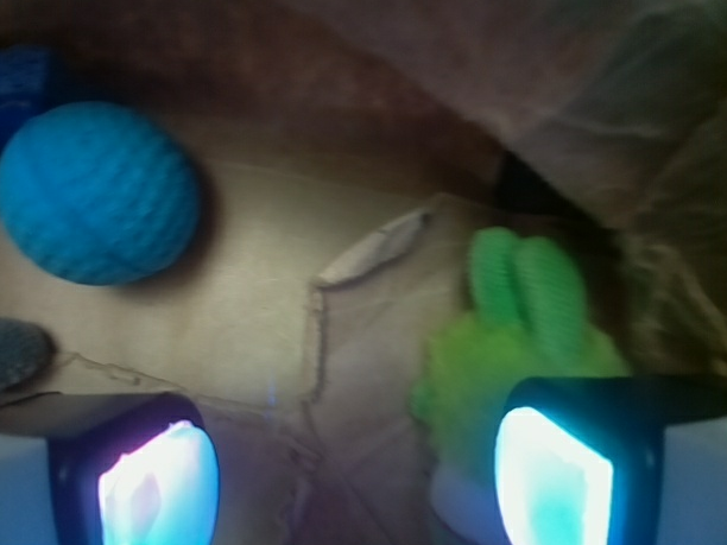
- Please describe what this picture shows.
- The picture shows a dim view past two glowing gripper fingers of a textured blue ball, a fuzzy yellow-green object with bright green protrusions, and a small dark grey object on a worn, torn brown surface that resembles cardboard.
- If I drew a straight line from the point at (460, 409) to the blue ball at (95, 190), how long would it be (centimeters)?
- 8.9cm
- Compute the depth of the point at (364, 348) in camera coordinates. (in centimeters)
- I'd estimate 10.3cm.
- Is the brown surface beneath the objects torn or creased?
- Yes, the brown surface is visibly torn and creased.
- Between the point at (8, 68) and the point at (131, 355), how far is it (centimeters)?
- Approximately 7.7cm.
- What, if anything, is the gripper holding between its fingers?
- The gripper is not holding anything between its fingers.
